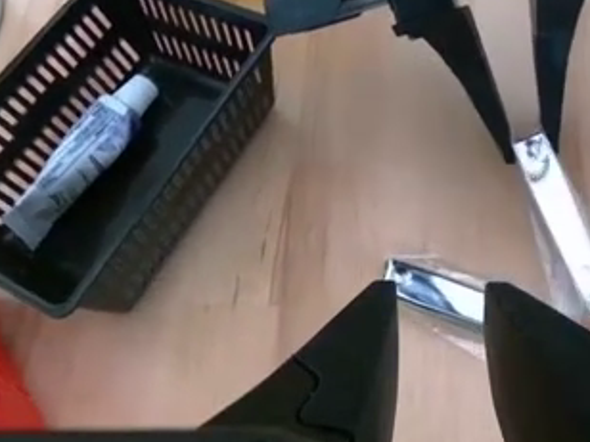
1. To get rid of the black basket @ (136, 25) with a single half-width crop, which side should I cut away, left or right?
left
2. Was the camera aimed too far right to have the white tube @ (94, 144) centred?
yes
